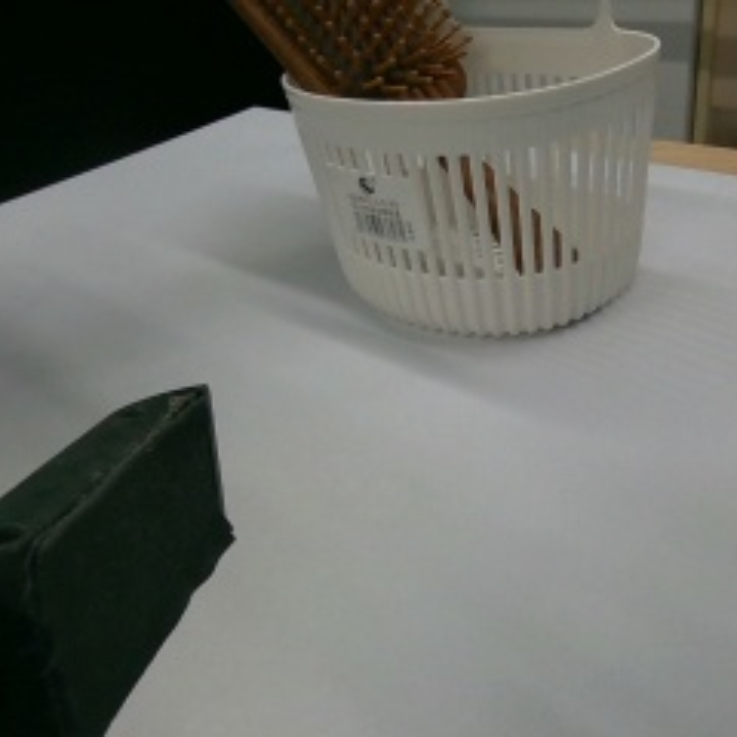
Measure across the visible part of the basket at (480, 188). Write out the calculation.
Physical span ≈ 13.6 cm
Edge pixels: (332, 229), (648, 138)
Apparent span = √((648 − 332)² + (229 − 138)²) = 329 px
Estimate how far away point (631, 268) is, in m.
0.29
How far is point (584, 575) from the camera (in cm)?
18.8
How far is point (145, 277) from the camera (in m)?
0.38
